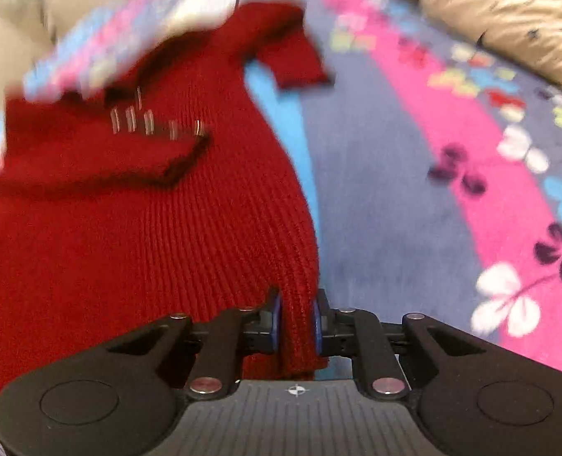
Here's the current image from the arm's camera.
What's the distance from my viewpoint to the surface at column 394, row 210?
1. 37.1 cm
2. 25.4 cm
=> 2.
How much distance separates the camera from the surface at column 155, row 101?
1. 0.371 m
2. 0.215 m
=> 1.
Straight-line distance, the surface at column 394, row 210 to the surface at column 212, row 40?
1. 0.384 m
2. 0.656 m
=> 1.
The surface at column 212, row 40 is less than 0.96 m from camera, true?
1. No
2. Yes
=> 2.
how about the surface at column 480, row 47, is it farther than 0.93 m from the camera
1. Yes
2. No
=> 2.
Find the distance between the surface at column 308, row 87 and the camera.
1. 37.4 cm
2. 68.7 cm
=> 1.
